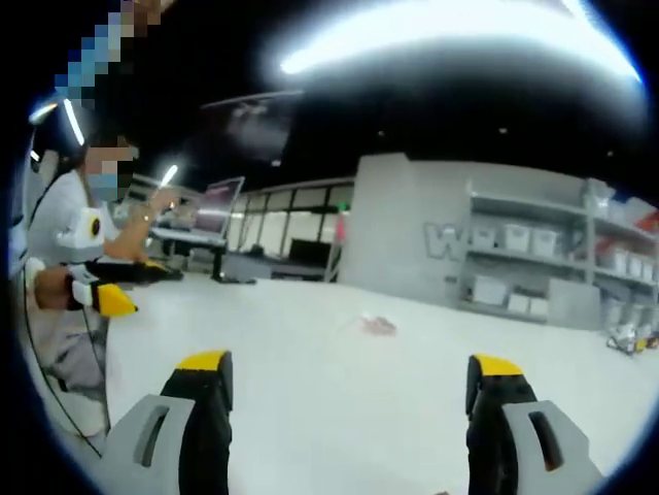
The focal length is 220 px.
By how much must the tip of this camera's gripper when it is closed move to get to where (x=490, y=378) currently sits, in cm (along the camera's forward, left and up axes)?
(-5.6, -5.7, -0.1)

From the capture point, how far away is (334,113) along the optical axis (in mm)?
2504

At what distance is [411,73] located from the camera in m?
1.503

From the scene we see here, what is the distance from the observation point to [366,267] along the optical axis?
3.017m

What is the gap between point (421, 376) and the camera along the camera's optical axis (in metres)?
0.267

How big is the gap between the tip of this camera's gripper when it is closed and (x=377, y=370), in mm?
189

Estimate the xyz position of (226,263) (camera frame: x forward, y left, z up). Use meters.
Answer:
(2.667, 1.587, -0.104)

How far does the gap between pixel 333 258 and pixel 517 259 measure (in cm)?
248.1

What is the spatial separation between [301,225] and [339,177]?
1313mm

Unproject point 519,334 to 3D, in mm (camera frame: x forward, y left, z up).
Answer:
(551, -625, -280)

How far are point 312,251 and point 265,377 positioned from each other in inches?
146.96

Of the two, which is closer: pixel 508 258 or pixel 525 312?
pixel 525 312

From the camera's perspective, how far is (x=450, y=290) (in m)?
2.465

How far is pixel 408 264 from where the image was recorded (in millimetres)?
2781

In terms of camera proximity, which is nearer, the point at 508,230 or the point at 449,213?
the point at 508,230

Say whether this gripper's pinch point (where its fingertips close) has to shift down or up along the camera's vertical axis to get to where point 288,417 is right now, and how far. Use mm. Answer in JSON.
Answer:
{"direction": "down", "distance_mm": 85}

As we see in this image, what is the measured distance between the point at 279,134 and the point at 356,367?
0.761 meters

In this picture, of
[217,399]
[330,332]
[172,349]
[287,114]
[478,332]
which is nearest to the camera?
[217,399]

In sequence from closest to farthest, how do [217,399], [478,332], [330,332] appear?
[217,399] → [330,332] → [478,332]

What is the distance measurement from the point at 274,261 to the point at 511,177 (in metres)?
3.320

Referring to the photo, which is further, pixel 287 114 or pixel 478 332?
pixel 287 114

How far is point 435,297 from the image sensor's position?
2.544 metres

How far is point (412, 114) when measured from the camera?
7.048 feet

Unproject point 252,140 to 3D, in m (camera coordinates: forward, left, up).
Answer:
(0.694, 0.341, 0.434)

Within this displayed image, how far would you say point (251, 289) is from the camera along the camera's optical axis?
0.664m

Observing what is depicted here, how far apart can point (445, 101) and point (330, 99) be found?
4.528 ft

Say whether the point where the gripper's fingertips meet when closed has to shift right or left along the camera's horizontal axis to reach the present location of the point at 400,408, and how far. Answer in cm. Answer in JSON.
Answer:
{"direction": "right", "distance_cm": 4.9}
